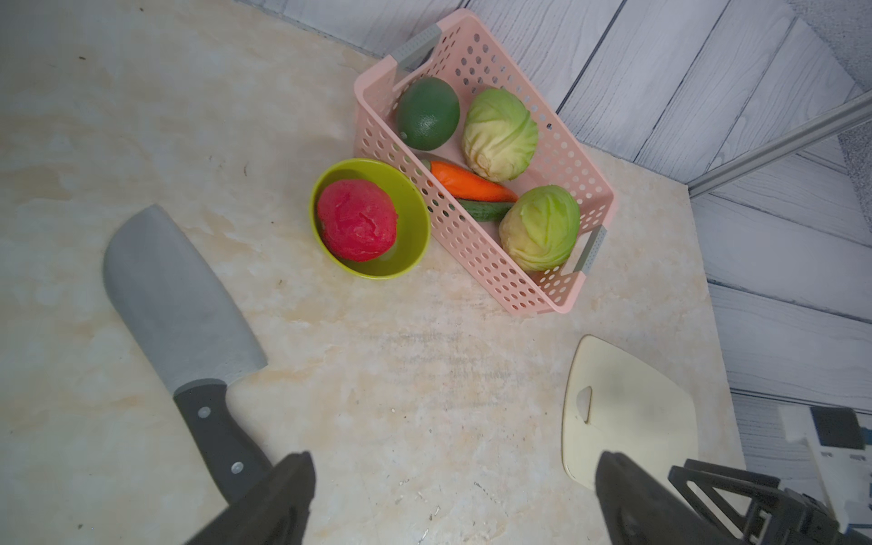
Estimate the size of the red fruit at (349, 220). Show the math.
Real size ≈ 6.3 cm
Opposite edges: (321, 221), (396, 219)
Size in the image = √((396 - 321)² + (221 - 219)²) = 75 px
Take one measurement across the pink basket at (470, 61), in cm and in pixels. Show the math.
Real size ≈ 29.4 cm
Opposite edges: (389, 55), (584, 279)
Size in the image = √((584 - 389)² + (279 - 55)²) = 297 px
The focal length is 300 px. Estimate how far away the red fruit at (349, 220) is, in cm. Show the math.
Depth = focal length × real size / size in the image = 300 × 6.3 / 75 = 25.2 cm
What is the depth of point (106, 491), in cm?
20.9
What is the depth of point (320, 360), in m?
0.28
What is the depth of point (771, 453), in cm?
59.6
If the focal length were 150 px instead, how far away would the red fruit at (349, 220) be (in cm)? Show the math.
Depth = focal length × real size / size in the image = 150 × 6.3 / 75 = 12.6 cm
